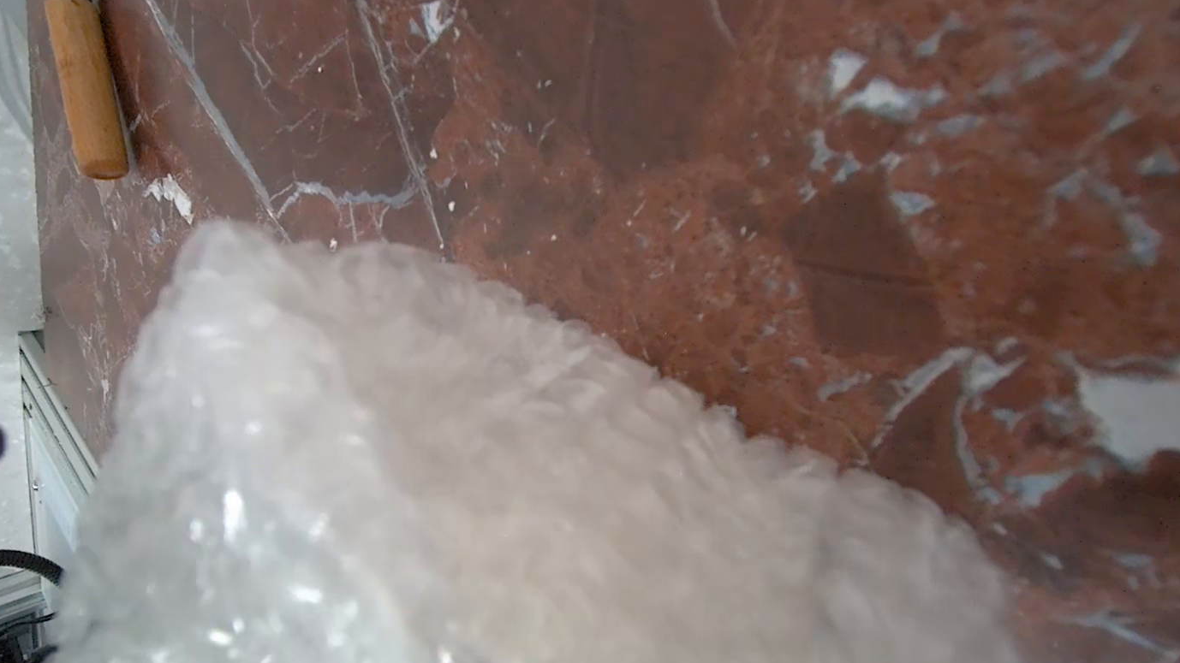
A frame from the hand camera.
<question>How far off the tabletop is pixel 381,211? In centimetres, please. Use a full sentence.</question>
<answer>Measured up from the tabletop, pixel 381,211 is at 0.0 centimeters.</answer>
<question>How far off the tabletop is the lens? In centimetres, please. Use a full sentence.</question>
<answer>The lens's height over the tabletop is 12.5 centimeters.</answer>
